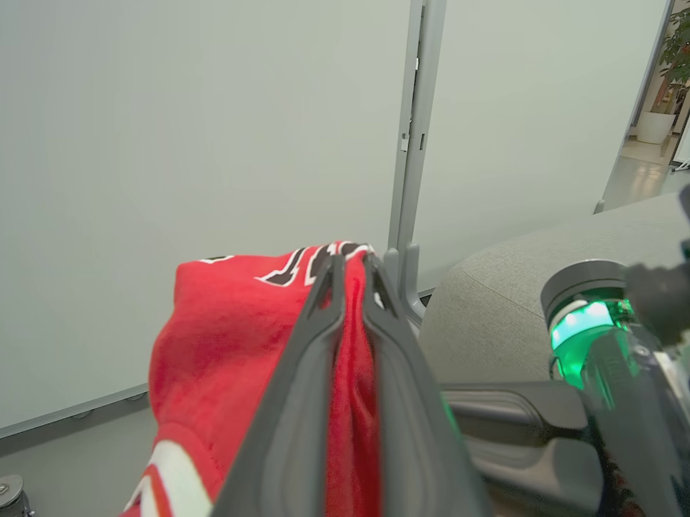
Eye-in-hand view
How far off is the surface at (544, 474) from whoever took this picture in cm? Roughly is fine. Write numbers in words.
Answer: Nine centimetres
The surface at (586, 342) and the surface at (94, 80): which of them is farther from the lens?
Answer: The surface at (94, 80)
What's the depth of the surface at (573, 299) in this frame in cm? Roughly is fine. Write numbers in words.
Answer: Fifteen centimetres
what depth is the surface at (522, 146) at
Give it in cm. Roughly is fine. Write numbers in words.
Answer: Ninety-one centimetres
